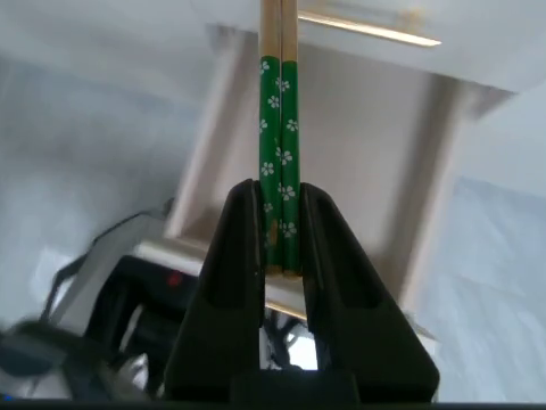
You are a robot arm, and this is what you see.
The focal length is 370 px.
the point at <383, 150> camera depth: 61.8 centimetres.
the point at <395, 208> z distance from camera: 61.4 centimetres.
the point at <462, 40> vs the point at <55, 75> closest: The point at <462, 40>.
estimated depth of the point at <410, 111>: 61.5 centimetres.
